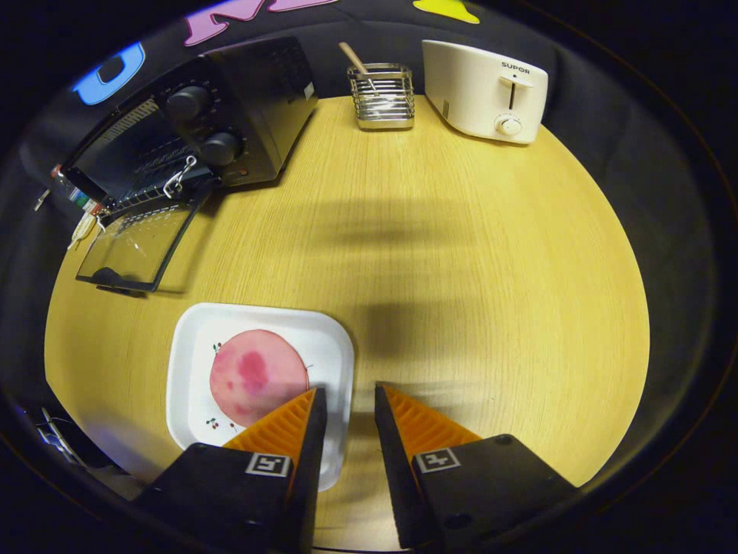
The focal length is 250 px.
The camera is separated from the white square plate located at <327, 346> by 164 millimeters.
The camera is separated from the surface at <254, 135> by 157 millimeters.
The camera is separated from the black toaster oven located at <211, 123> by 130 millimeters.
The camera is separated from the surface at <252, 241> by 206 millimeters.
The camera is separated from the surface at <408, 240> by 195 millimeters.
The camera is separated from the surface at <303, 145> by 251 millimeters.
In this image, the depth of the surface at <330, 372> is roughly 156 millimeters.
